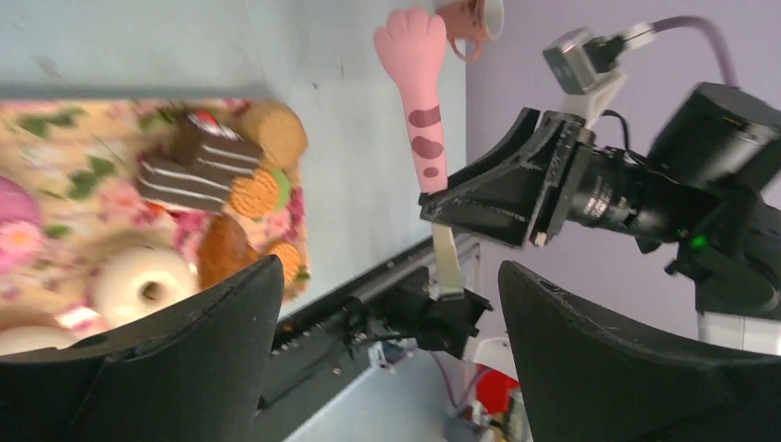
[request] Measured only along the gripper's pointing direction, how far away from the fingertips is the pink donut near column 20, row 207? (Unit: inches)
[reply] 3 inches
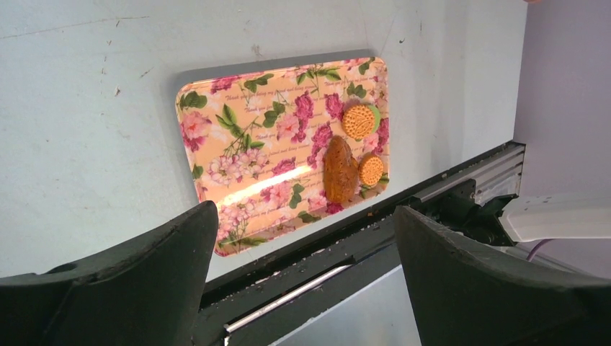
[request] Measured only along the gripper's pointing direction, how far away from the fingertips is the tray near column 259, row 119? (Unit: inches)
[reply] 8 inches
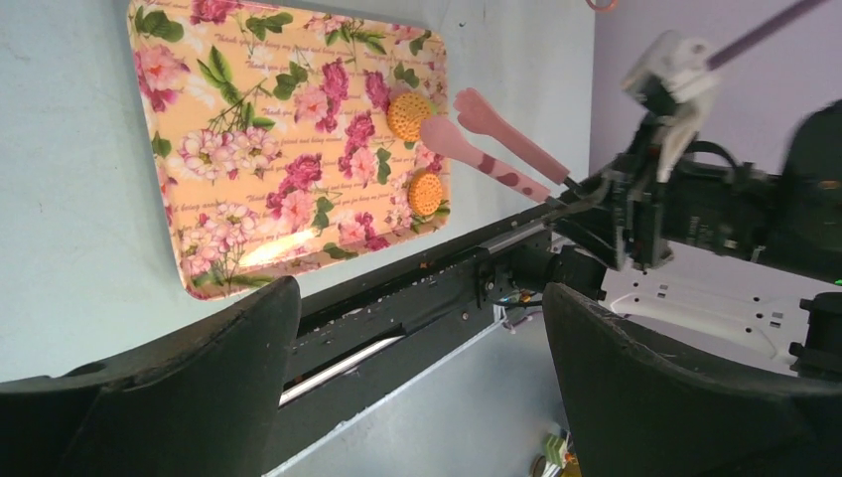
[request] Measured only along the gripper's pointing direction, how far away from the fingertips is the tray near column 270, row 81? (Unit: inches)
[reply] 9 inches
